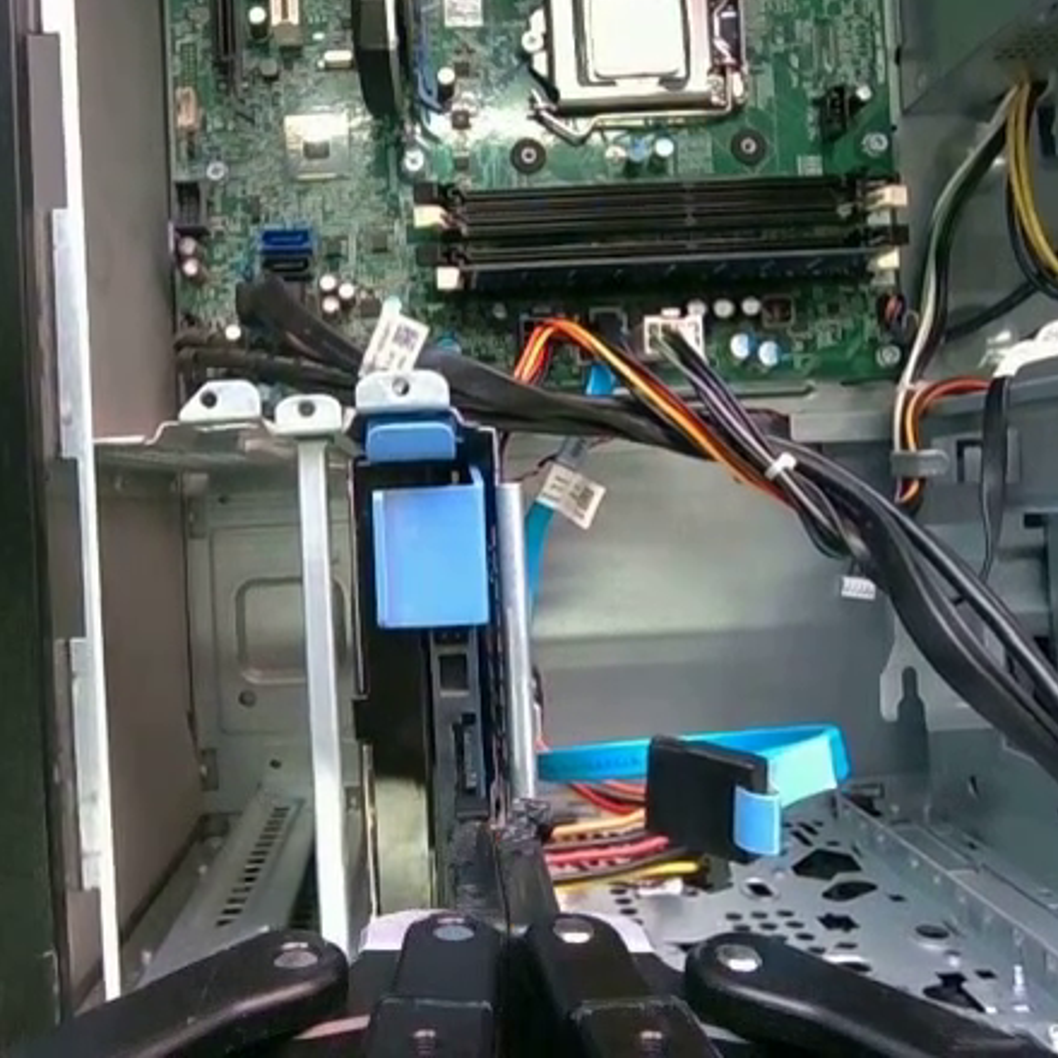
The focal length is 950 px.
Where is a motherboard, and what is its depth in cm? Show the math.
Pixel: (494, 119)
Opposite edges: (174, 145), (893, 145)
Span in pixels = 893 − 174 = 719 px
Physical span ≈ 24.3 cm
Depth = focal length × physical span ÷ span in pixels = 950 × 24.3 ÷ 719 = 32.1 cm
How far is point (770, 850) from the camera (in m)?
0.177
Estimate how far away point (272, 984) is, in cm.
10.3
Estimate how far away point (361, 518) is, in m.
0.183
